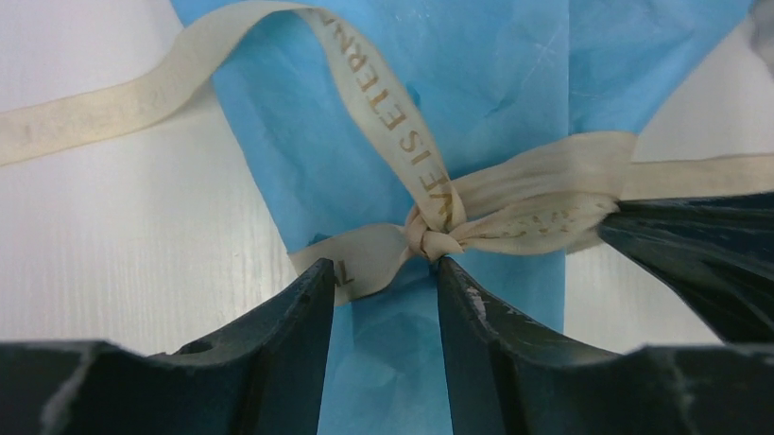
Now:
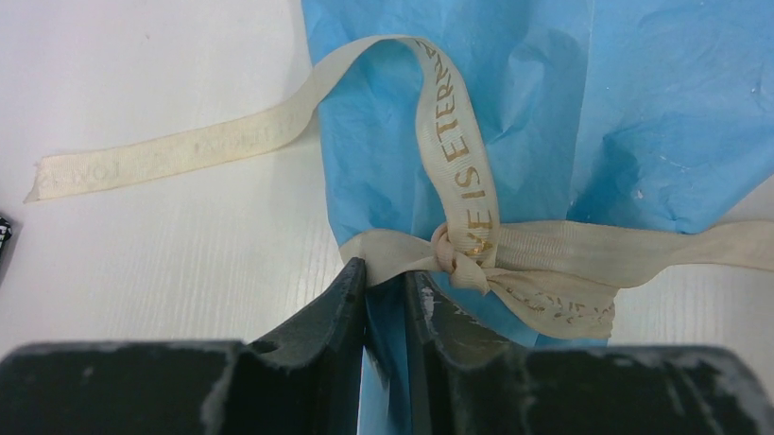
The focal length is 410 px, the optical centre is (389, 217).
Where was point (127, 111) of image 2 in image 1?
out of view
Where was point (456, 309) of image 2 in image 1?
on the gripper
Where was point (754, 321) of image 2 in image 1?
hidden
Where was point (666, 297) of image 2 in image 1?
hidden
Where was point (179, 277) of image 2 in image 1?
[42, 280]
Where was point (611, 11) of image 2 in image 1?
out of view
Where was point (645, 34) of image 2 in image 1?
out of view
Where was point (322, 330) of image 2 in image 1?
on the gripper
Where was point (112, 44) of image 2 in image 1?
out of view
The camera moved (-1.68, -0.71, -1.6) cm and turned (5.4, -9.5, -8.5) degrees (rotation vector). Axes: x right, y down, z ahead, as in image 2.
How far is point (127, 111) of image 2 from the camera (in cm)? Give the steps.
In image 1: out of view, so can't triangulate
Estimated depth ~ 25.1 cm
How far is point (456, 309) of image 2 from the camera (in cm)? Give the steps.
In image 1: it moves with the camera, so can't triangulate
Estimated depth ~ 9.5 cm
